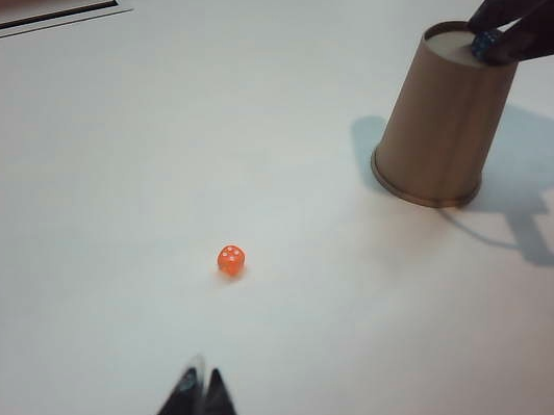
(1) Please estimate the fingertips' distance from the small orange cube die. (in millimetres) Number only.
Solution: 162
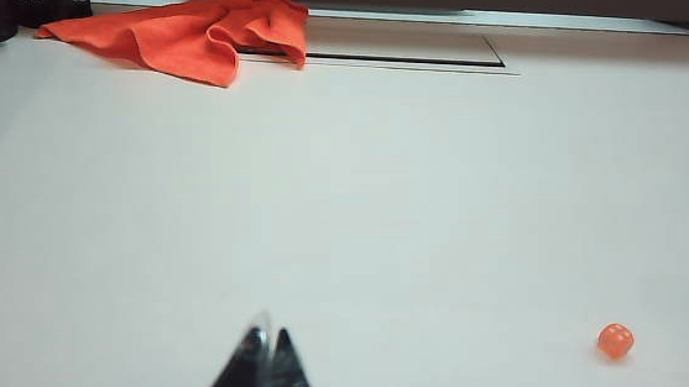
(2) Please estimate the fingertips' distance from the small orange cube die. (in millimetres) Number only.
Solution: 245
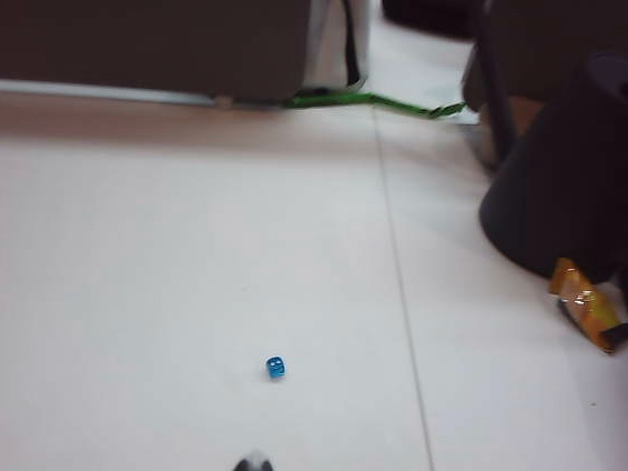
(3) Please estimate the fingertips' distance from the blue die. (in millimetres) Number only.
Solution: 289
